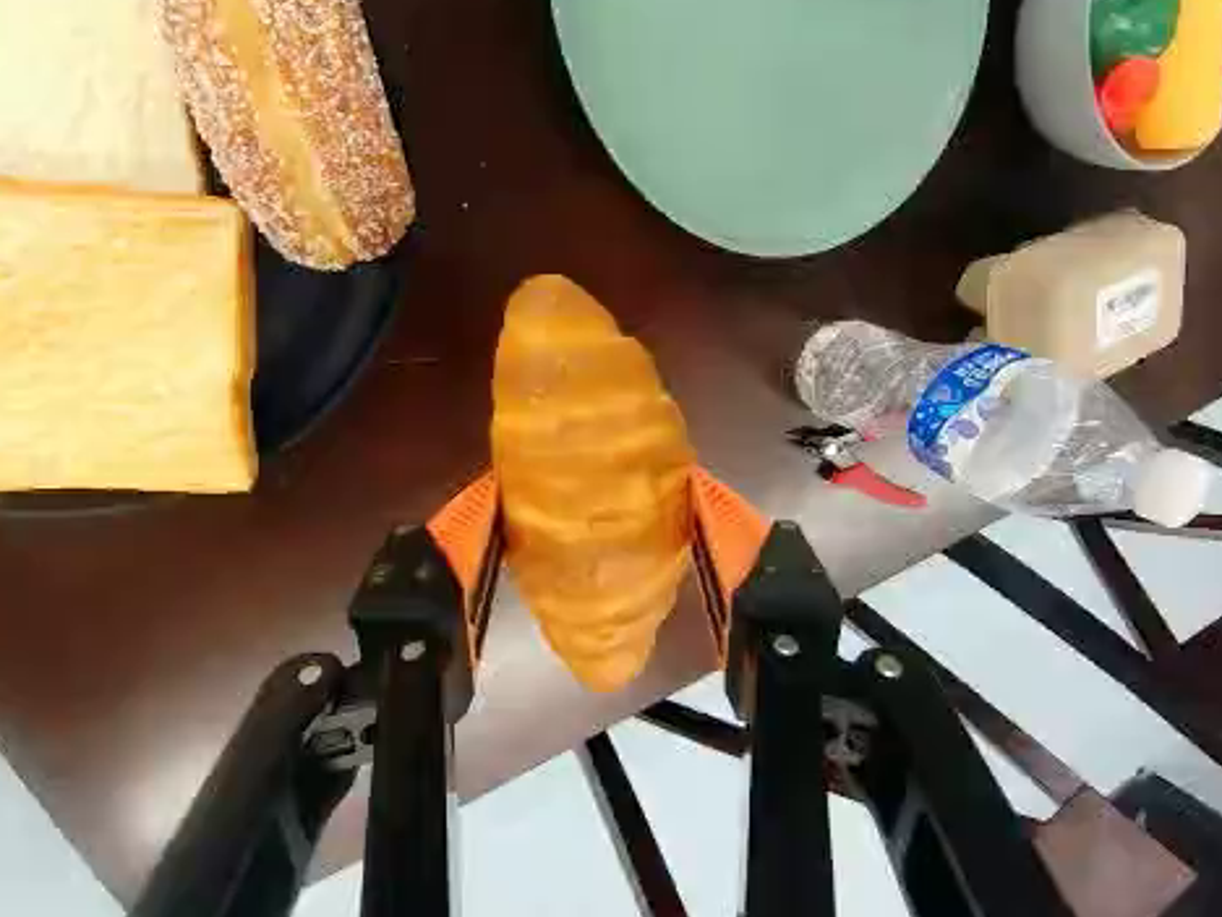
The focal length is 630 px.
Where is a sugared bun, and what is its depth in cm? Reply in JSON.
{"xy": [278, 45], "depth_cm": 18.5}
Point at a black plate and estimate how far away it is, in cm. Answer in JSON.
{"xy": [325, 327], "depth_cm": 26.2}
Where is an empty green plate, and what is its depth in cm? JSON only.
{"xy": [768, 1], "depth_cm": 30.6}
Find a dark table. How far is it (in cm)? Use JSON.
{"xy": [481, 184], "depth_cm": 28.2}
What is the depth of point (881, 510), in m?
0.428
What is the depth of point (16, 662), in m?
0.257
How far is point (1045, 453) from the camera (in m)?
0.246
